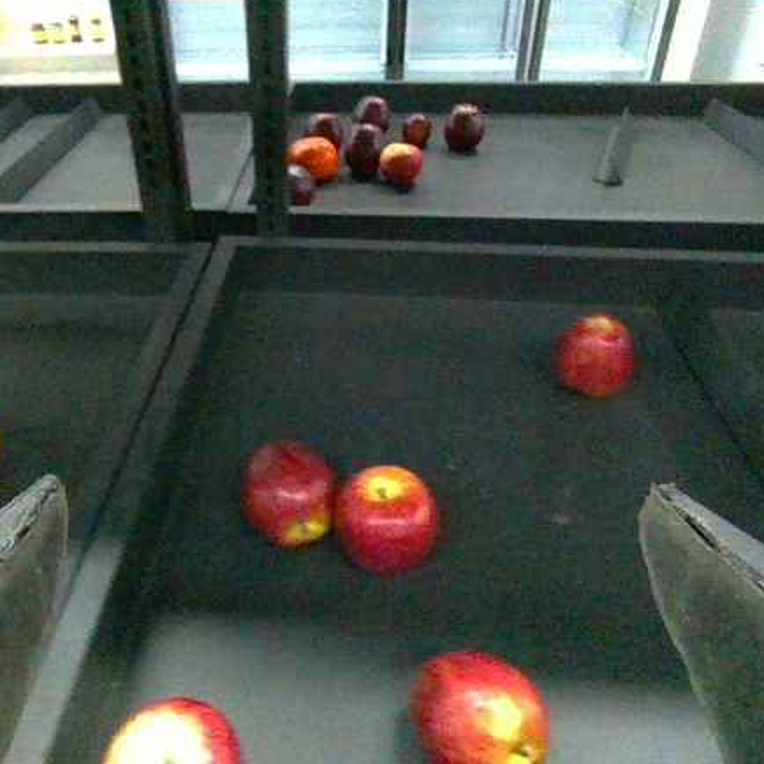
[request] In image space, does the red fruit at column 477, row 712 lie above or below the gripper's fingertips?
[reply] below
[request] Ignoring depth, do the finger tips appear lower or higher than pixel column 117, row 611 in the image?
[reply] higher
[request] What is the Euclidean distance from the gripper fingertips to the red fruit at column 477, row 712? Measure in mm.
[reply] 381
